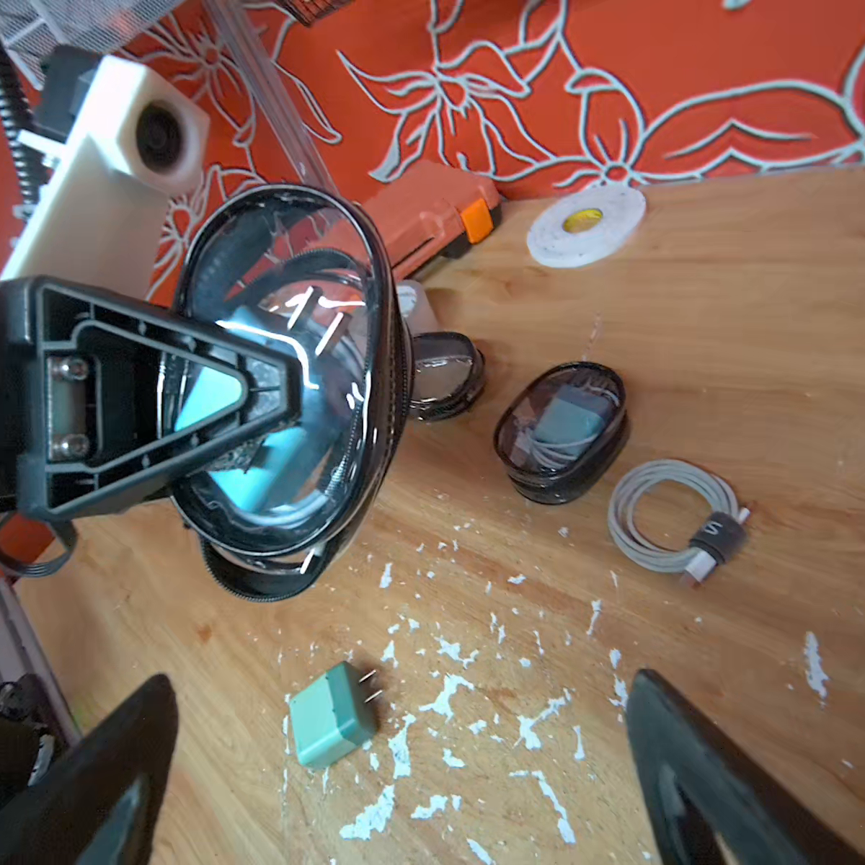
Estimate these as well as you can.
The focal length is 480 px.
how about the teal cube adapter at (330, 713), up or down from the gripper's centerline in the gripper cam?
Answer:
Down.
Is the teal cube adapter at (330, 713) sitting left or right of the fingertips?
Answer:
Confirmed: left.
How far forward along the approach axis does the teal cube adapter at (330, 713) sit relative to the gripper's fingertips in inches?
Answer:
Around 5.1 inches forward.
